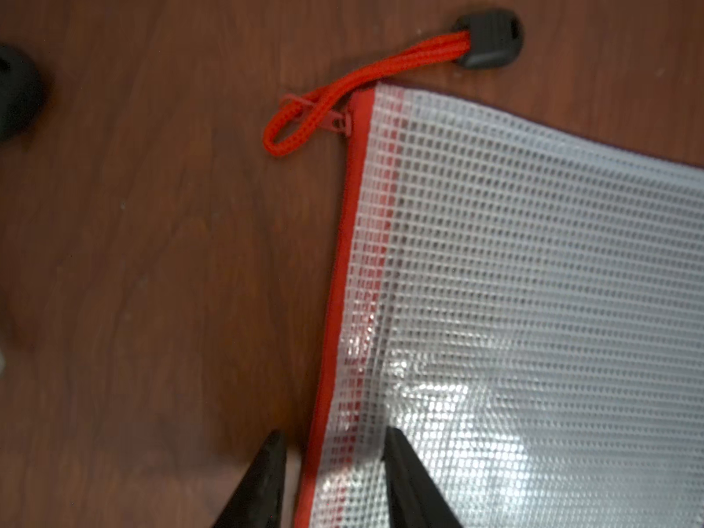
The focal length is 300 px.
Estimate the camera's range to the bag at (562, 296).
10.6 cm.

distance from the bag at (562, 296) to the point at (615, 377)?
3.9 cm.

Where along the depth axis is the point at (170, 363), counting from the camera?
8.9 cm.

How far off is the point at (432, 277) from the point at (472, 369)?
3.5 cm.

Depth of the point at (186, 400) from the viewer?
9.1 cm.

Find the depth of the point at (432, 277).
9.7 cm.

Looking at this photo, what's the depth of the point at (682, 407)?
12.1 cm.

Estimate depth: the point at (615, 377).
11.4 cm.

